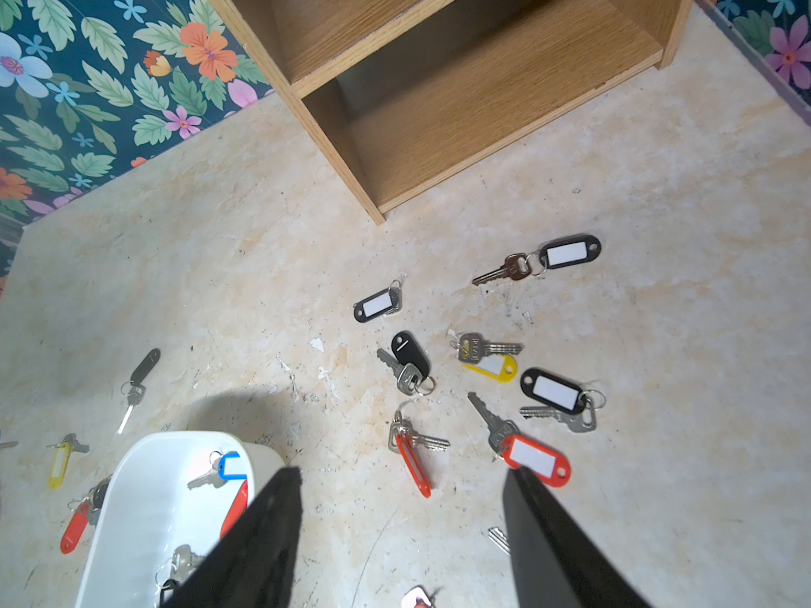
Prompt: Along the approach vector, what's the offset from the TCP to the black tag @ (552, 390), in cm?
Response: I'd say 14.8 cm.

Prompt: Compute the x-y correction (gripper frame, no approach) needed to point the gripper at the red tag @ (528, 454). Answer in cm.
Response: You'd move 10.1 cm right and 13.4 cm down.

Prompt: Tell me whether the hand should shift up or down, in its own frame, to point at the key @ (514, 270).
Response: Shift down.

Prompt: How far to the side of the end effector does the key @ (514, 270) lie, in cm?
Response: My estimate is 10.8 cm right.

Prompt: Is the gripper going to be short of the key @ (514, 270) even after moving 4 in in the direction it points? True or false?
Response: true

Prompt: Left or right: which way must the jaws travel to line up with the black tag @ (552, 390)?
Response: right

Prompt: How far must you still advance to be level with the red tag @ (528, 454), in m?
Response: Close to 0.122 m.

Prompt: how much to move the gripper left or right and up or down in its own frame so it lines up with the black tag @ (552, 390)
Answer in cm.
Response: Go 12.2 cm right and 10.1 cm down.

